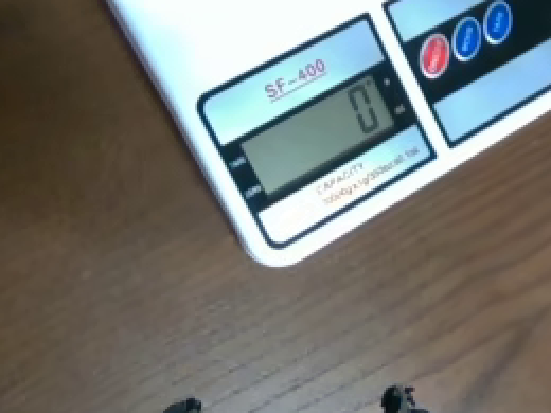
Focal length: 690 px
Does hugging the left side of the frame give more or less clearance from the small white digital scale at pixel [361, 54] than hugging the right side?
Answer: more
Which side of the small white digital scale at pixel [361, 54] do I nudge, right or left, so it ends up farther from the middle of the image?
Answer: left
